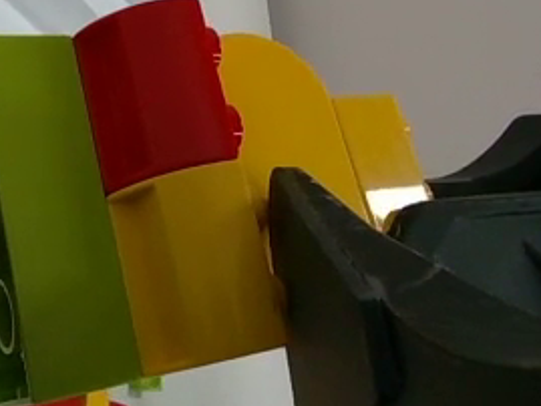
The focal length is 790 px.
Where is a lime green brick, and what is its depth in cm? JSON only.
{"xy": [15, 97], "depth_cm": 13.7}
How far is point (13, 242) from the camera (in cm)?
13.0
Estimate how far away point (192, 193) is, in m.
0.132
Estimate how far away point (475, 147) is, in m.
0.803
